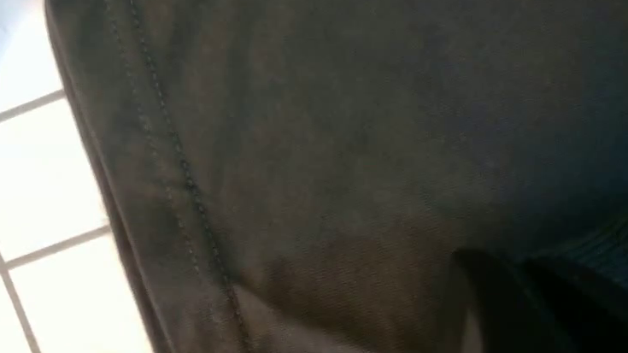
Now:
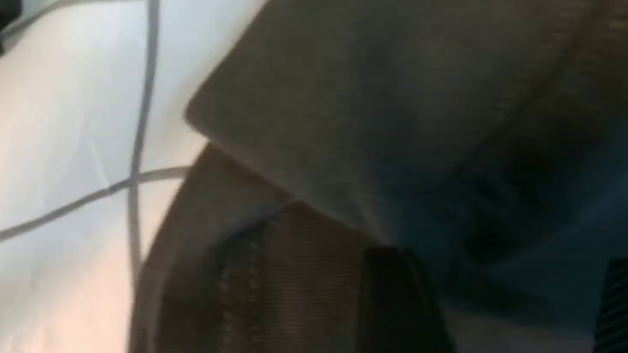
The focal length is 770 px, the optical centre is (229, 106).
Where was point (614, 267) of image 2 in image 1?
on the gripper
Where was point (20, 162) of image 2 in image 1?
out of view
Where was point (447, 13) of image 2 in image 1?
out of view
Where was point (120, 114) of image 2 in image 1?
out of view
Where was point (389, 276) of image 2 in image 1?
on the gripper
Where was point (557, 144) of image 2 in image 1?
out of view
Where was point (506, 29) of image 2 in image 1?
out of view
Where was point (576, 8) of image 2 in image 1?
out of view
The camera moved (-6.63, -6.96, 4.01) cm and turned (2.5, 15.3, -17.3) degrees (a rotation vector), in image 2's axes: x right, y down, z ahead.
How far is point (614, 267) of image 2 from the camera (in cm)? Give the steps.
Match in image 1: it moves with the camera, so can't triangulate
Depth by eye ≈ 11.2 cm
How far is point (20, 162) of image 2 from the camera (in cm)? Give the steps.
Match in image 1: out of view, so can't triangulate
Depth by eye ≈ 12.7 cm
